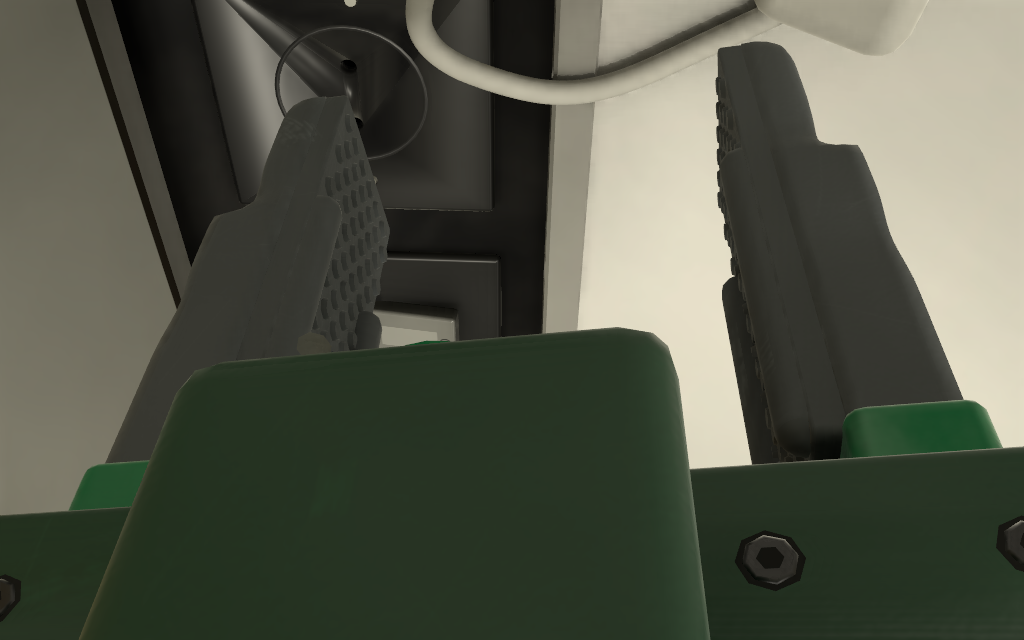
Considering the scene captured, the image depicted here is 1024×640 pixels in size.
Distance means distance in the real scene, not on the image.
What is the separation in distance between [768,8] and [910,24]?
2.5cm

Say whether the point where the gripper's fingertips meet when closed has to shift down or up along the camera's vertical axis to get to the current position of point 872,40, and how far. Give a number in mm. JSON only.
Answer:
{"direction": "up", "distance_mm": 21}

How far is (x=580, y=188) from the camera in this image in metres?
0.248

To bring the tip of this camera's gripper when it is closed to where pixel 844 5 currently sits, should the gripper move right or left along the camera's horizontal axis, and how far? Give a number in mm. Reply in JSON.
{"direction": "right", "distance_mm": 54}

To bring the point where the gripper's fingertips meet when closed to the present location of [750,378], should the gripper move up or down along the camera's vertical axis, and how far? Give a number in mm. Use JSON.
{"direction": "down", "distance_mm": 36}

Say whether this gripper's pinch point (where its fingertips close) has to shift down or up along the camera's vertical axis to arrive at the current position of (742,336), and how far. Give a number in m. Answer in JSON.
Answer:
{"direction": "down", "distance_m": 0.031}

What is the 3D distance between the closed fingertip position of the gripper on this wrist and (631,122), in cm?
8.6

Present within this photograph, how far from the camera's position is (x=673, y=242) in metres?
0.261

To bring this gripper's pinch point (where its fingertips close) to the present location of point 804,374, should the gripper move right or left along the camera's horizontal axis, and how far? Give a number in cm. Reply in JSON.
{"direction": "right", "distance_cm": 2.4}

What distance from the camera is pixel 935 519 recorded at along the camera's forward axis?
68 mm

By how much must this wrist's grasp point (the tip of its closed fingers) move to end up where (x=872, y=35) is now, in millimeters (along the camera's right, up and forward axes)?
(59, 22, 13)

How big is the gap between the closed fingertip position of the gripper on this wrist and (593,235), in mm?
107

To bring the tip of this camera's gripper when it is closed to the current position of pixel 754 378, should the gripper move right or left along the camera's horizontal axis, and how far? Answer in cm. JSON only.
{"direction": "right", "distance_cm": 2.7}

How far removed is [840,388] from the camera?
90mm

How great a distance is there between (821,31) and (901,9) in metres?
0.014

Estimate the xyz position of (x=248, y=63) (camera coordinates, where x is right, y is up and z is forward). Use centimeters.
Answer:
(-7.6, 7.4, 27.4)

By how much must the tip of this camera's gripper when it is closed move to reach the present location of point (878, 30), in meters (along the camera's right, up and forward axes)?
(0.060, 0.023, 0.012)

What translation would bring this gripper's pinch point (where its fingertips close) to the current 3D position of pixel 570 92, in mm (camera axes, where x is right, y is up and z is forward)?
(9, 25, 67)

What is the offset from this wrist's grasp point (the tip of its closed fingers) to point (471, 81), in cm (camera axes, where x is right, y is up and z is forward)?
(-1.4, 2.6, 6.3)
